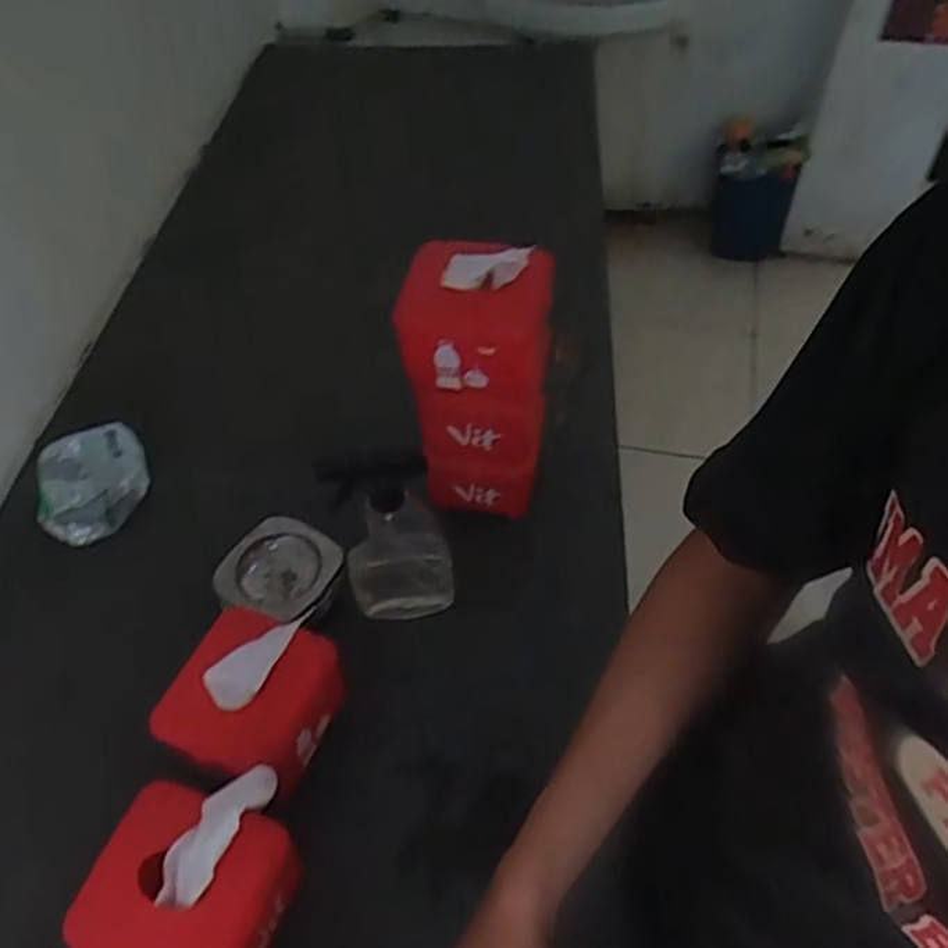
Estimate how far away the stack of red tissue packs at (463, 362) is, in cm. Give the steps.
Opposite edges: (478, 242), (457, 509)
Physical size ≈ 26.2 cm
Apparent size = √((478 - 457)² + (509 - 242)²) = 268 px
Focal length ≈ 790 px
Depth = focal length · physical size / apparent size = 790 · 26.2 / 268 = 77.2 cm
